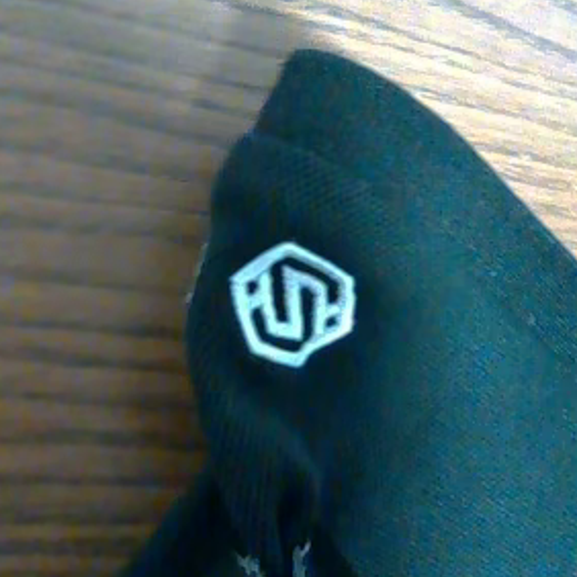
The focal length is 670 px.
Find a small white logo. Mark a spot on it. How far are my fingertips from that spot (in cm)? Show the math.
Where the fingertips would meet: at (274, 553), depth ≈ 9.5 cm
Small white logo: at (291, 324), depth ≈ 10.6 cm
Ahead = object depth - fingertip depth = 10.6 - 9.5 = 1.1 cm
Right of the fingertips ≈ 0.3 cm
Down from the fingertips ≈ -3.3 cm
Total distance = √(ahead² + right² + down²) = √(1.1² + 0.3² + (-3.3)²) = 3.5 cm
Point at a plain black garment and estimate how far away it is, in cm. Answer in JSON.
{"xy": [461, 518], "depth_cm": 11.3}
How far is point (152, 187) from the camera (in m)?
0.103
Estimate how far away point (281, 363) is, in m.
0.106
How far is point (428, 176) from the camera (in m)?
0.118
